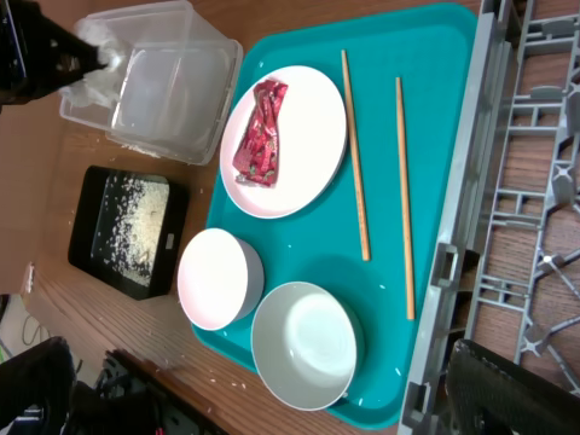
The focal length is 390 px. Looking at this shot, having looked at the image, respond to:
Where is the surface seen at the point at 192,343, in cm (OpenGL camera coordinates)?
(-13.4, -17.3, -52.8)

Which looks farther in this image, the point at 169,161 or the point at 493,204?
the point at 169,161

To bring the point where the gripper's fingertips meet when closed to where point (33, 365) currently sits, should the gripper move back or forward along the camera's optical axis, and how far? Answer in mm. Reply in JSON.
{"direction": "back", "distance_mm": 19}

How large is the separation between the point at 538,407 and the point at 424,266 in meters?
0.309

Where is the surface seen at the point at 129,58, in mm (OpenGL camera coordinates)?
(-305, 303, -721)

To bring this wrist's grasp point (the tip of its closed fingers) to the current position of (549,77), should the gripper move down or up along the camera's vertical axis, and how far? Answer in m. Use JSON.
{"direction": "up", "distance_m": 0.148}

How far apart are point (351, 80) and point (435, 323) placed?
28.7 cm

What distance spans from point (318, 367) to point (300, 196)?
186 mm

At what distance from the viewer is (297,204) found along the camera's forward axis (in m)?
0.451

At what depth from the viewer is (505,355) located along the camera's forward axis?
0.321m

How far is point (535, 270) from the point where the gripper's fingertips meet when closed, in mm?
291

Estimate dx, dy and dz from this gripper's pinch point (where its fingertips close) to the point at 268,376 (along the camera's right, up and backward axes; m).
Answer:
(-0.014, -0.127, -0.304)

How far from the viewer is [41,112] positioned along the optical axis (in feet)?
2.782

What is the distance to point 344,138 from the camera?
1.360ft

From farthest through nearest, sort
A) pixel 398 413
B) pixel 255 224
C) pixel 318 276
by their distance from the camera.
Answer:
pixel 255 224 → pixel 318 276 → pixel 398 413

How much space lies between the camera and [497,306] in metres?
0.328

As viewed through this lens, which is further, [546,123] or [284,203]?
[284,203]

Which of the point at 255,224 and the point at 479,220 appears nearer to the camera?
the point at 479,220

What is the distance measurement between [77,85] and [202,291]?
0.276 m

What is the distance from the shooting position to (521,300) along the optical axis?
32.0 cm

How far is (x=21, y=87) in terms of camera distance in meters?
0.320

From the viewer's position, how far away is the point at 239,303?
42.7cm

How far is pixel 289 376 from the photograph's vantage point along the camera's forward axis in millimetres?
407

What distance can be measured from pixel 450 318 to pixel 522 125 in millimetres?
176

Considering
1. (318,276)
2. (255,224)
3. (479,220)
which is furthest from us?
(255,224)

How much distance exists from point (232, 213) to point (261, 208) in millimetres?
57

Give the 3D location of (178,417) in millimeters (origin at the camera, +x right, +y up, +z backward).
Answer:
(-142, -254, -487)
